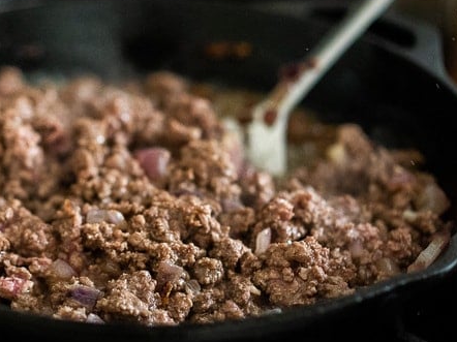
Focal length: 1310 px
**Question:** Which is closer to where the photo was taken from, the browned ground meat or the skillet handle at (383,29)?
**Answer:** the browned ground meat

